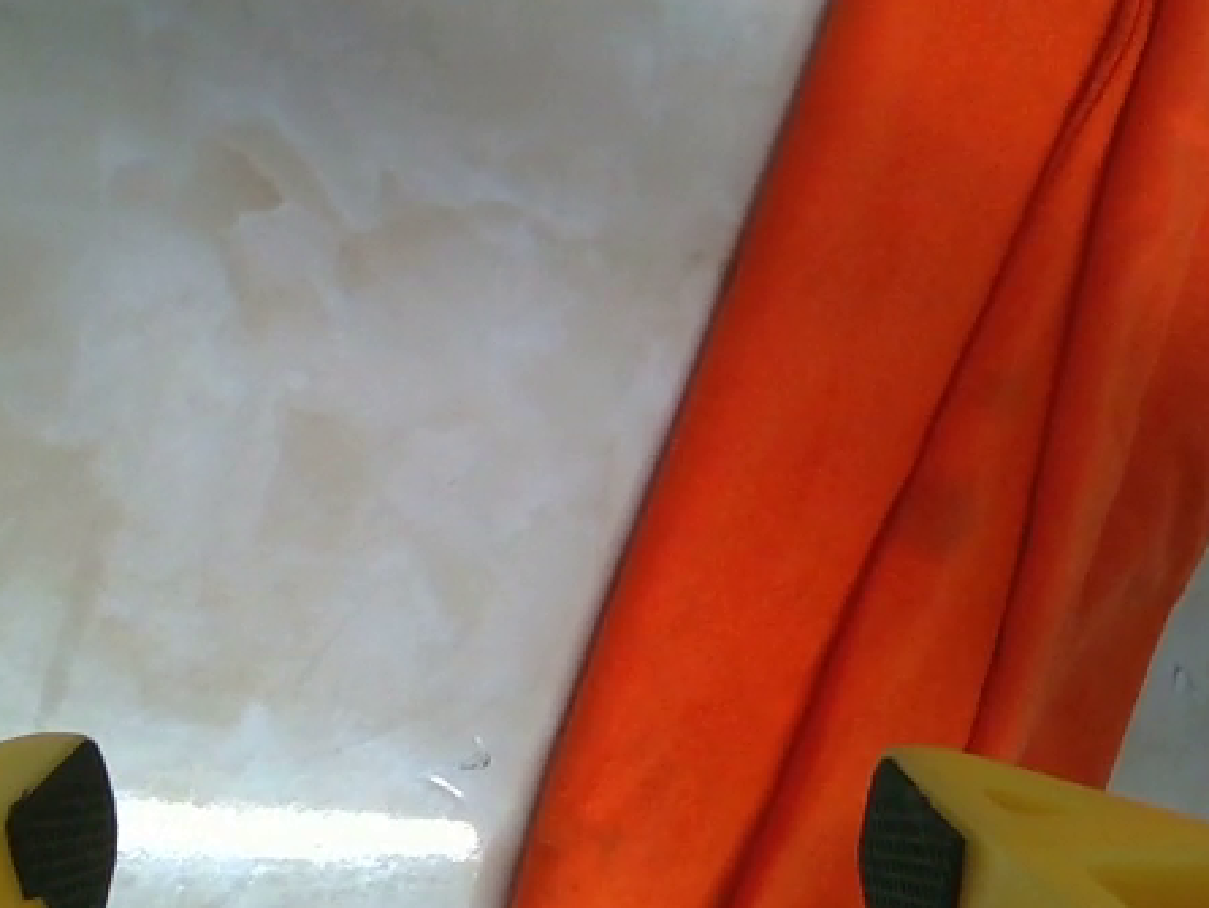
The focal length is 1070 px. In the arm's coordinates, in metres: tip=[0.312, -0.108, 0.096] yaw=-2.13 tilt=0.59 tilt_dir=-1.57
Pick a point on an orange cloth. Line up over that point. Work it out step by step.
Orange cloth: pixel (1012, 340)
Spot straight below the gripper: (222, 550)
Offset right in the image ≈ 0.170 m
Offset up in the image ≈ 0.026 m
Image right, in the arm's axes = (cos(yaw), sin(yaw)) = (cos(-2.13), sin(-2.13)) = (-0.531, -0.848)
Image up, in the arm's axes = (-sin(yaw), cos(yaw)) = (0.848, -0.531)
Move = offset right × image right + offset up × image up = 0.170 × (-0.531, -0.848) + 0.026 × (0.848, -0.531) = (-0.068, -0.158) m
Goal = tip + move = (0.312, -0.108) + (-0.068, -0.158) = (0.244, -0.266) m
Length of the move = √((-0.068)² + (-0.158)²) = 0.172 m
Lined up already (within 0.02 m)? 0.172 ≥ 0.02, so no
